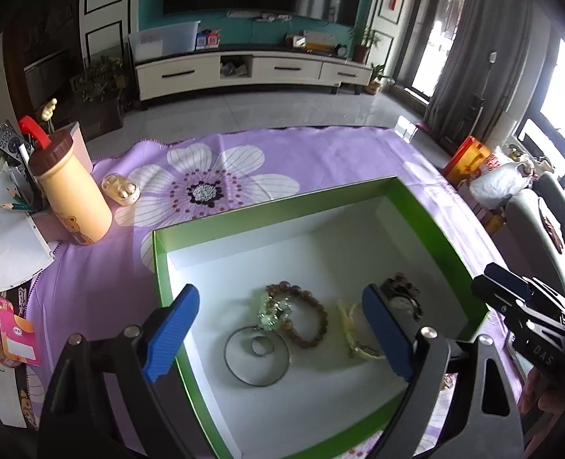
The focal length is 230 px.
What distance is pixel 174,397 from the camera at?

14.3 cm

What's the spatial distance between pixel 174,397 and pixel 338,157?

42.1 cm

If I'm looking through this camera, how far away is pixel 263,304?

20.8 cm

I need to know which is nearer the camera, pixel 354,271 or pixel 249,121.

pixel 354,271

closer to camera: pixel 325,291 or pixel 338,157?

pixel 325,291

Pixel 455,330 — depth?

19.5 cm

